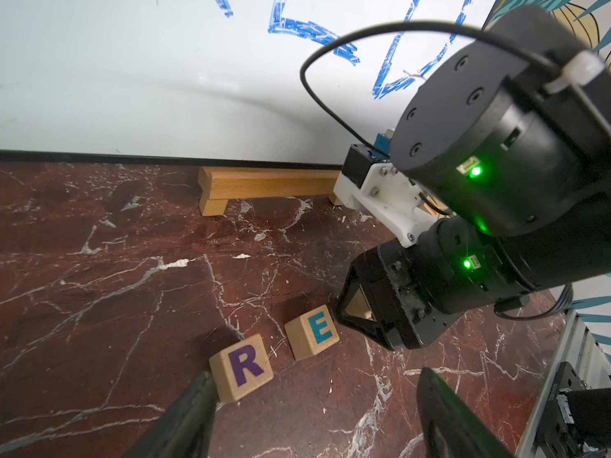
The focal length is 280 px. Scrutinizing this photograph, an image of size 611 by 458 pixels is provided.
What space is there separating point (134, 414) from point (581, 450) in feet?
1.748

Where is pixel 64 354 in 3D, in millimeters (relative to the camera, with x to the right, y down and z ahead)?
(-138, 67, 166)

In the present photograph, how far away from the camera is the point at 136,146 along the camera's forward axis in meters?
0.180

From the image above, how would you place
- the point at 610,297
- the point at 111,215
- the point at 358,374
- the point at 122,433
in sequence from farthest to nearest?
the point at 610,297, the point at 358,374, the point at 111,215, the point at 122,433

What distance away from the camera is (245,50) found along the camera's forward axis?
0.182m

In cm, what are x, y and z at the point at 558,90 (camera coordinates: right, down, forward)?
(8.1, -4.2, 8.5)

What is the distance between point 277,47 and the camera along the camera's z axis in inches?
7.52

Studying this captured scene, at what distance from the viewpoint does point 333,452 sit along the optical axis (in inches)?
8.53

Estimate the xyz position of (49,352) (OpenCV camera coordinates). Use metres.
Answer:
(-0.144, 0.065, 0.164)

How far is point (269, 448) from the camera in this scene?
19.6 centimetres

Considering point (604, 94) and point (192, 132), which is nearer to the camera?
point (604, 94)

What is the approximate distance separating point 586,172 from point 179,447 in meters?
0.157

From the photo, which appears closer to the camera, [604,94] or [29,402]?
[604,94]

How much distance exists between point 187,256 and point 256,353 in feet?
0.301

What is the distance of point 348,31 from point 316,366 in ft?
0.846

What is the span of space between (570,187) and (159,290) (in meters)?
0.237

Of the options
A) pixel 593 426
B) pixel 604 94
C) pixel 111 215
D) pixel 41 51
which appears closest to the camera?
pixel 604 94

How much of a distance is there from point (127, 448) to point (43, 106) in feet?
0.585

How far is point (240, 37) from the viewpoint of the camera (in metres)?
0.176

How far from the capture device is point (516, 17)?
9.7 centimetres

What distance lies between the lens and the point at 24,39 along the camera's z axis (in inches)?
5.12

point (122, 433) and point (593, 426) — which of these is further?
point (593, 426)

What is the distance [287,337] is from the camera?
239mm
